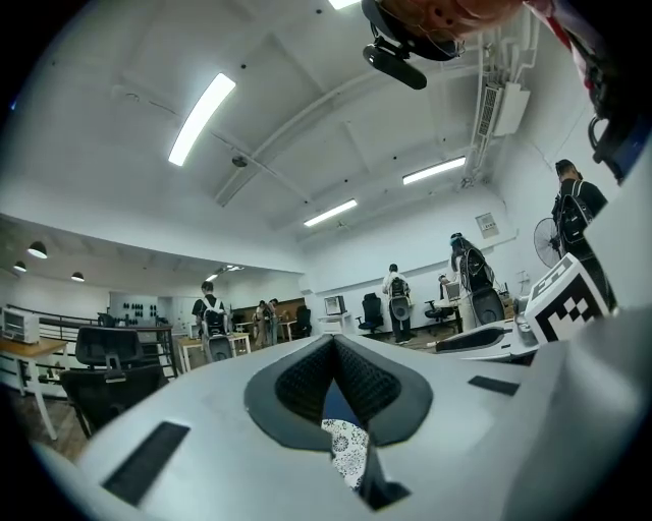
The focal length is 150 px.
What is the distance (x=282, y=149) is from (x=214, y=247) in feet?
6.597

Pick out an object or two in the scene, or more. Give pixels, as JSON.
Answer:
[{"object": "cushion", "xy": [346, 451]}]

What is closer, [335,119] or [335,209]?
[335,119]

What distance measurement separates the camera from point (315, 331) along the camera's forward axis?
14.005 ft

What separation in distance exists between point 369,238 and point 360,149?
7.056ft

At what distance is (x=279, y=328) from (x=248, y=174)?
4.578 m

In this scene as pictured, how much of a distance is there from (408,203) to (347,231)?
1.694 meters

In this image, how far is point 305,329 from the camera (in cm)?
408.6

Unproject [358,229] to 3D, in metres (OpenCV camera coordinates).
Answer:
(0.777, -0.801, 3.949)

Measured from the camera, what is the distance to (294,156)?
7.113 feet

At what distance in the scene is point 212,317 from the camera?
1803mm

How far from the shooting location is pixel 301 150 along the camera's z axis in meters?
2.079

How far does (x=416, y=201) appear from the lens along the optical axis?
329.7cm

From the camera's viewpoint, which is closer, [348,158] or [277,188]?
[348,158]

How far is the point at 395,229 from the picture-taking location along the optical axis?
3497mm

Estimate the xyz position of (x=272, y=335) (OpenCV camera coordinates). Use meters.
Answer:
(-1.581, 2.141, 3.963)

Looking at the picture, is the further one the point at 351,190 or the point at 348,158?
the point at 351,190

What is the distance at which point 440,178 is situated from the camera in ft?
8.779
